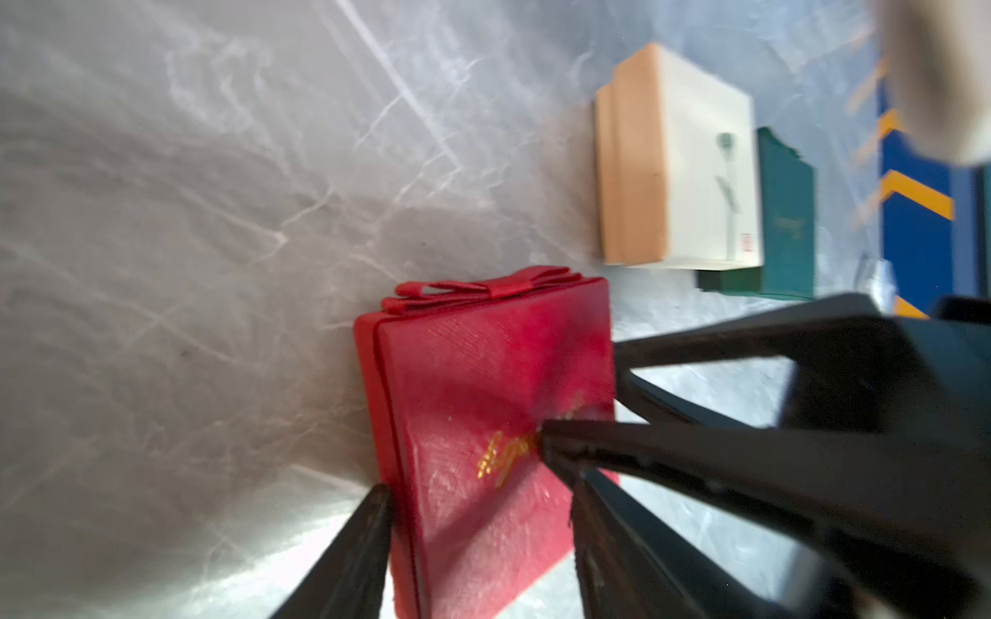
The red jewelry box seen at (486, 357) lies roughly 0.037 m from the fingertips.
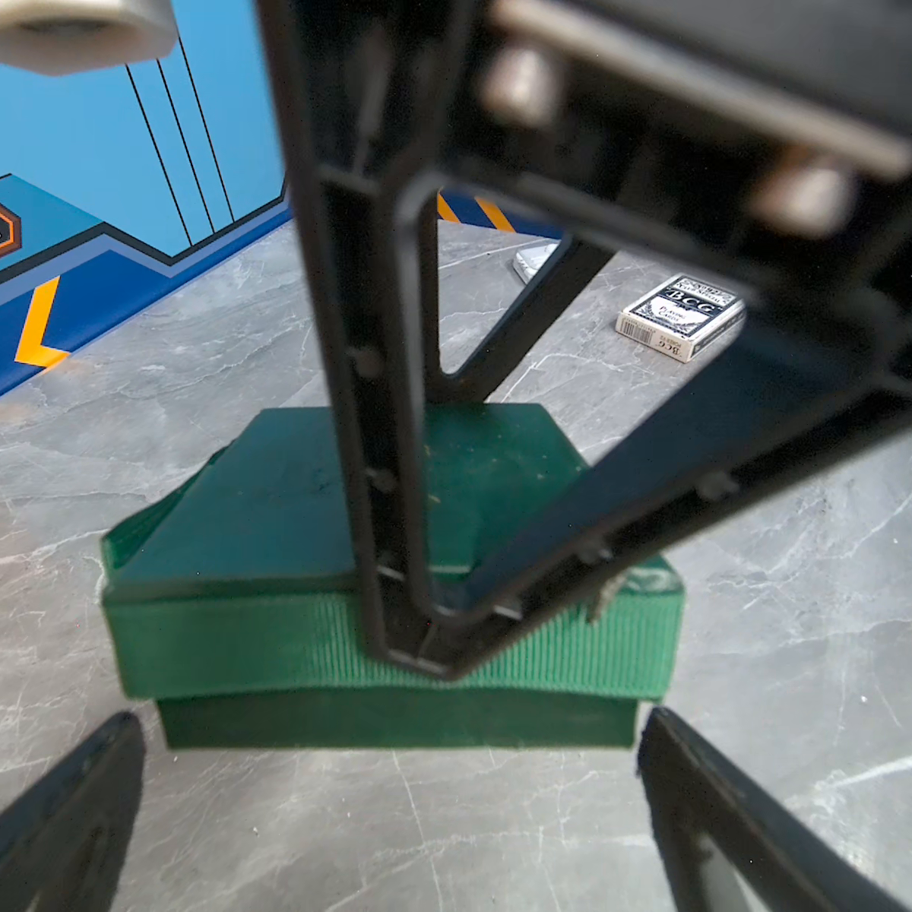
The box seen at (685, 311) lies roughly 0.441 m from the fingertips.
